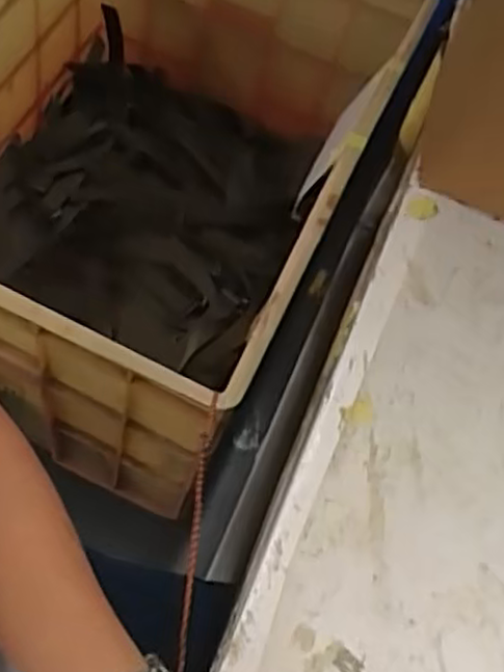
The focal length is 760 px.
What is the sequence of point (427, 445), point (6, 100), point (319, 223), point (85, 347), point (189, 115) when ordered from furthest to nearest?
point (189, 115) > point (6, 100) > point (319, 223) > point (85, 347) > point (427, 445)

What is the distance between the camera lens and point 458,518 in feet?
1.57

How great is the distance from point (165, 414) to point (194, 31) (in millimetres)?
887

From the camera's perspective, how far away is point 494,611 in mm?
454

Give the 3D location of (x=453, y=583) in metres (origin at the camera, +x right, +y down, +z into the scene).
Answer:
(0.117, 0.146, 0.455)

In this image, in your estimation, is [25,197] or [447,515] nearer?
[447,515]

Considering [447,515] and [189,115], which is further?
[189,115]

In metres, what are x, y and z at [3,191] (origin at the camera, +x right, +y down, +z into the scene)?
(-0.441, -0.256, 1.307)

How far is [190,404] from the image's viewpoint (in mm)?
859

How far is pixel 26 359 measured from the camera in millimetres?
941

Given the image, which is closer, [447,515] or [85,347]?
[447,515]

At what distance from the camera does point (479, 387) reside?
0.53 metres

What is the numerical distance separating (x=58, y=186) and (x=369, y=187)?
54.7 cm

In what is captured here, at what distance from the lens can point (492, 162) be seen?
0.69 m

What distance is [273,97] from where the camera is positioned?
1.54m

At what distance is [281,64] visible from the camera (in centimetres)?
147.9

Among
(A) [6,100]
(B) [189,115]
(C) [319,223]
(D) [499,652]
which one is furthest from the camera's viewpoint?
(B) [189,115]

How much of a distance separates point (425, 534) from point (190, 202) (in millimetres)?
1028

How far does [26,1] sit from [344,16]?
21.24 inches

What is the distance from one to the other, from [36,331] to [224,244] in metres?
0.56

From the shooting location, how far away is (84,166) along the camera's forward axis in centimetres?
140.8

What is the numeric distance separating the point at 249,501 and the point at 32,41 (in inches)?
34.24

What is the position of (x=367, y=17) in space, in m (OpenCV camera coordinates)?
(0.192, -0.544, 1.342)
